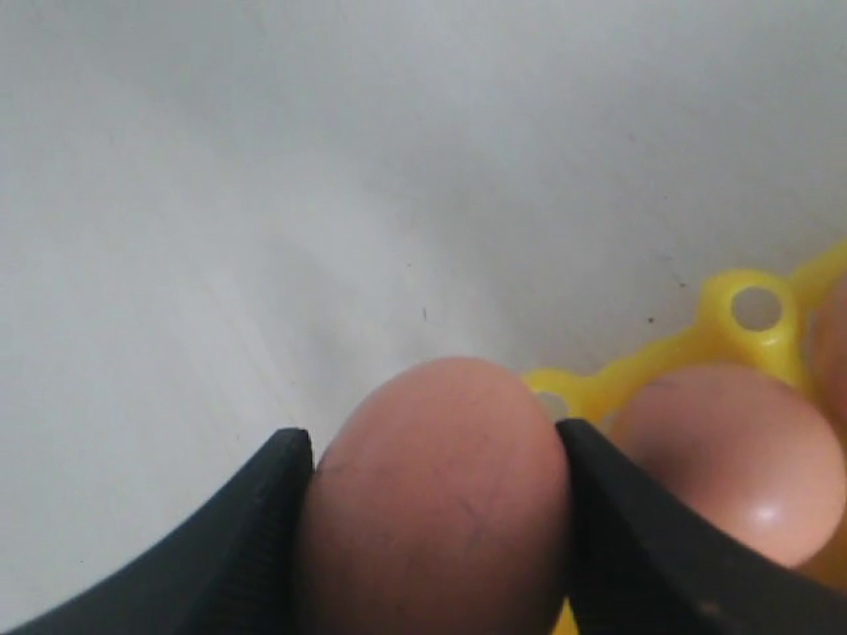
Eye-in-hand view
the yellow tray near 755,347 sideways distance from gripper	right 6.5 centimetres
gripper approach offset of the yellow tray near 755,347	1.7 centimetres
the brown egg near 437,517 distance from fingertips	3.2 centimetres
